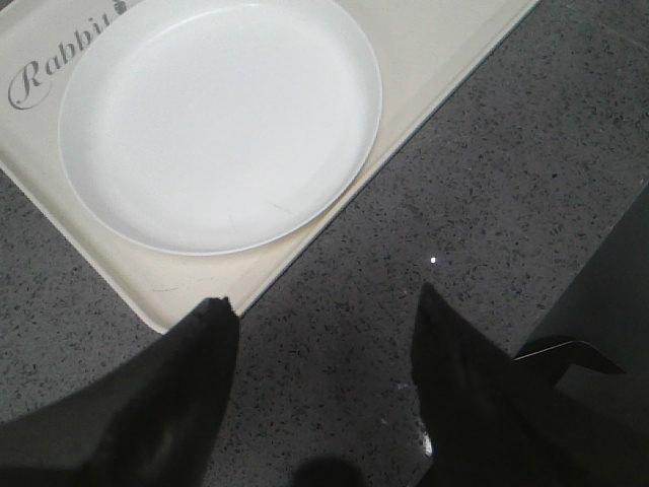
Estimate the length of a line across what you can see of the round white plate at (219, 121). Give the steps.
Physical size ≈ 17.9 cm
Edges: (60, 127), (376, 127)
Size in the image = 376 - 60 = 316 px
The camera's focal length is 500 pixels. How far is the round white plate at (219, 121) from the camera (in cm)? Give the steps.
Depth = focal length · physical size / size in the image = 500 · 17.9 / 316 = 28.3 cm
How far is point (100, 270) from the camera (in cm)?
26.0
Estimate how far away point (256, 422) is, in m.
0.237
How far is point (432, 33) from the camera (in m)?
0.309
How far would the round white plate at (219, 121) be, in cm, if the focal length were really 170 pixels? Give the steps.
Depth = focal length · physical size / size in the image = 170 · 17.9 / 316 = 9.6 cm
